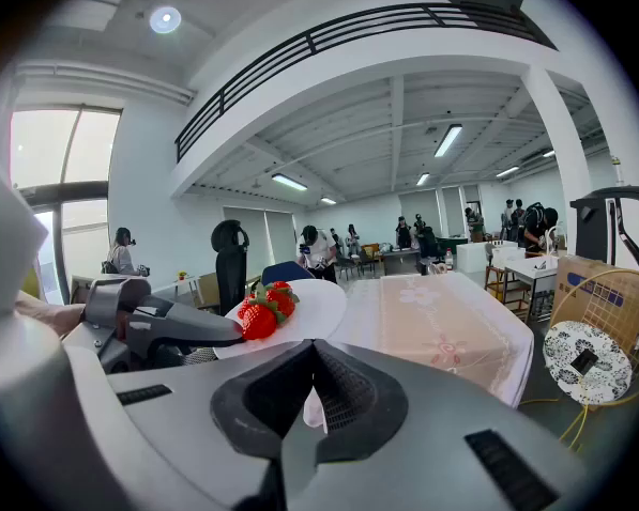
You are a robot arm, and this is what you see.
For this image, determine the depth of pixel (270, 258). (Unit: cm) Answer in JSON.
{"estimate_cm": 483}

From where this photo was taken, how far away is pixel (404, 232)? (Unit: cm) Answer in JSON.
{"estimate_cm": 407}

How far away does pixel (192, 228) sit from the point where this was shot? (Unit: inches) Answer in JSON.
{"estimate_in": 109}

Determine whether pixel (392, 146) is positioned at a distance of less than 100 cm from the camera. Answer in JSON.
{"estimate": false}

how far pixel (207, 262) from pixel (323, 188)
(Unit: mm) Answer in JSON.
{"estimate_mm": 3681}

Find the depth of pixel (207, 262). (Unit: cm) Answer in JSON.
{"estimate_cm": 303}

